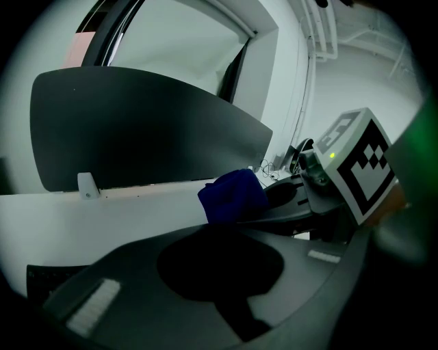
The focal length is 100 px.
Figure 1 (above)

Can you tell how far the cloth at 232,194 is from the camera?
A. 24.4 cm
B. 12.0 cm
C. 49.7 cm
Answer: B.
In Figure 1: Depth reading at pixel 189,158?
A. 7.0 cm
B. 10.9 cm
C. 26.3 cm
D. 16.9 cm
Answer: C.
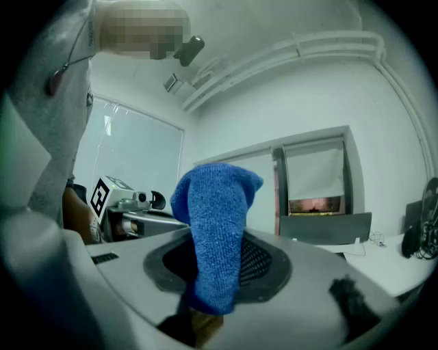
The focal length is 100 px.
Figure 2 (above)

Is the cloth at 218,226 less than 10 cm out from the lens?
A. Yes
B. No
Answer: A.
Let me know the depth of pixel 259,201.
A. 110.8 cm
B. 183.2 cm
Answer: A.
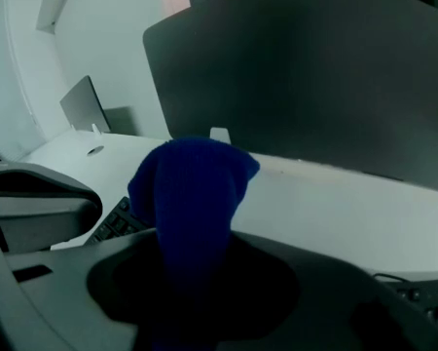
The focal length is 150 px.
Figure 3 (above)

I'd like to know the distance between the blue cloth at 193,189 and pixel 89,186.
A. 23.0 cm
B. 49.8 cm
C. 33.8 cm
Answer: C.
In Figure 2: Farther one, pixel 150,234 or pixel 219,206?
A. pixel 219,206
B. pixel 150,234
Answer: B.
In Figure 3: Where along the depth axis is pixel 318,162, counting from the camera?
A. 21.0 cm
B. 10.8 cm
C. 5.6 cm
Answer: A.
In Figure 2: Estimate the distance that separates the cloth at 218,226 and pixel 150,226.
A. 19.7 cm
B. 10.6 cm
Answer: B.
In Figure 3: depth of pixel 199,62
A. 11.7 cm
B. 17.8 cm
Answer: B.
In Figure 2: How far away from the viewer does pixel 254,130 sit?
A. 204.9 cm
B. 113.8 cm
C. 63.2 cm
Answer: B.
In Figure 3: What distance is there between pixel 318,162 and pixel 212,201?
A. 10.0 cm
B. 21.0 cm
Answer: B.
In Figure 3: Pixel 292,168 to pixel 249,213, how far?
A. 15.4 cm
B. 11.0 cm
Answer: B.
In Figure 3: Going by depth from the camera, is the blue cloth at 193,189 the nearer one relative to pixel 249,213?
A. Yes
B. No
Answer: A.
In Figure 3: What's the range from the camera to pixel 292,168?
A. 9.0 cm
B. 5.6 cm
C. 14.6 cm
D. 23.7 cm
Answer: D.
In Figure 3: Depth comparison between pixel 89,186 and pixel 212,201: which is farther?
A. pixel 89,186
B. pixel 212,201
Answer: A.
